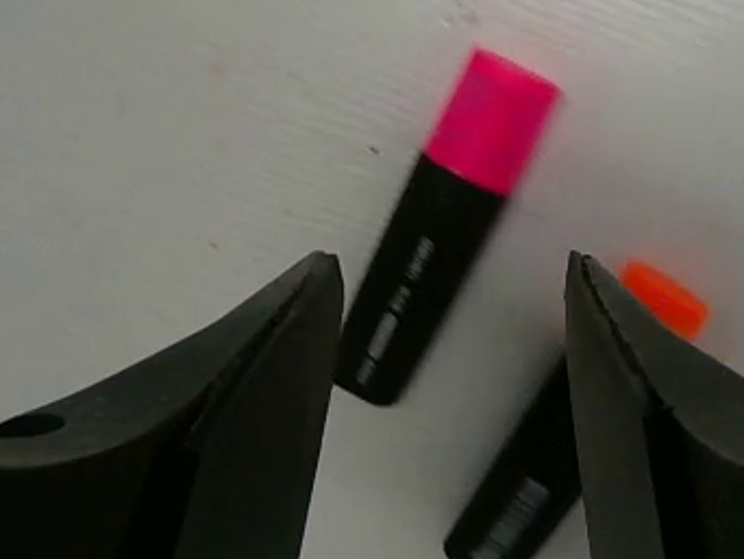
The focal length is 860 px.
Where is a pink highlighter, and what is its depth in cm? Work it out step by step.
Location: (444, 257)
Opposite edges: (353, 393), (521, 66)
Span in pixels = √((521 − 353)² + (393 − 66)²) = 368 px
True span ≈ 10.5 cm
Distance from the camera = focal length × true span ÷ span in pixels = 860 × 10.5 ÷ 368 = 24.5 cm
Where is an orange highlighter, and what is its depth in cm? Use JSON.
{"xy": [527, 497], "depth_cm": 24.1}
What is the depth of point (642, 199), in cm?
23.7
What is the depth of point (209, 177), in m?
0.253
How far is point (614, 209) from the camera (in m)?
0.239
